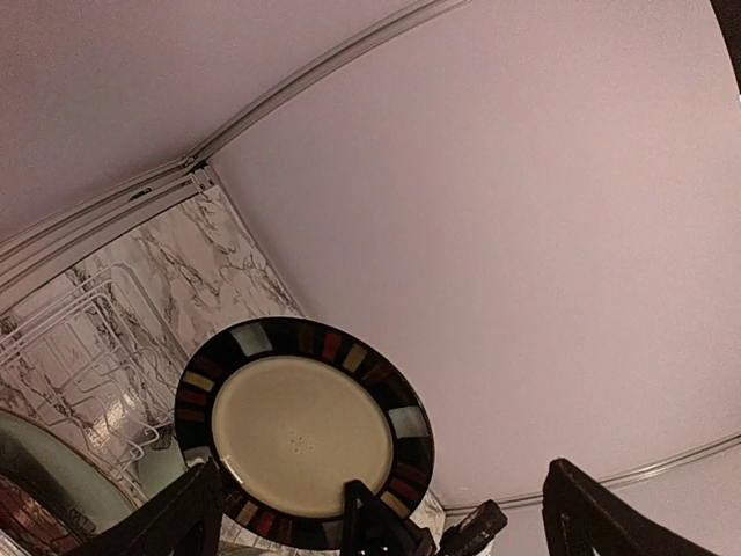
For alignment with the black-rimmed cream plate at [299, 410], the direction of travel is left.
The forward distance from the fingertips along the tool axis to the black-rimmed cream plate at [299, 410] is 6.7 inches.
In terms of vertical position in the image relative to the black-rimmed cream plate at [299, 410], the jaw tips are further down.
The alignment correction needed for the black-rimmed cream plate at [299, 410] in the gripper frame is 2.6 inches left and 5.1 inches down.
